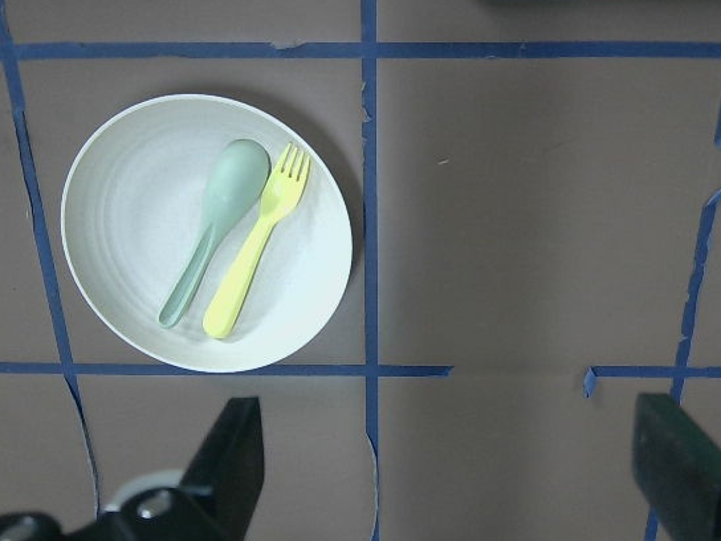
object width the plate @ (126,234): 7.7 inches
